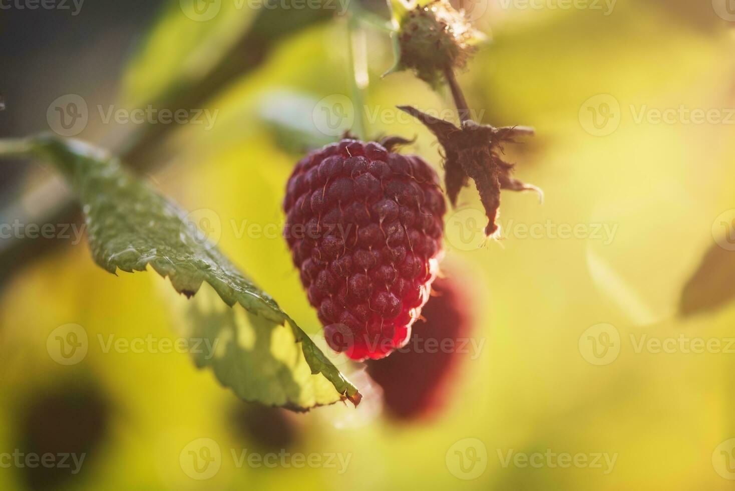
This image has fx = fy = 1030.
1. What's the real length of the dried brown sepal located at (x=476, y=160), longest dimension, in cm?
1.6 cm.
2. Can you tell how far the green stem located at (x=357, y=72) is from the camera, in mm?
141 mm.
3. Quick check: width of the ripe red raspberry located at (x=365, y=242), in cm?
1.6 cm.
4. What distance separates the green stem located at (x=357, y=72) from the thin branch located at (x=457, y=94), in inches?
1.3 in.
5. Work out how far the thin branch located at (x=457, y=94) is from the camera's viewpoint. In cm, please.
11.0 cm.
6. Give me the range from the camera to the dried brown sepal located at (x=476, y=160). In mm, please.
105 mm.
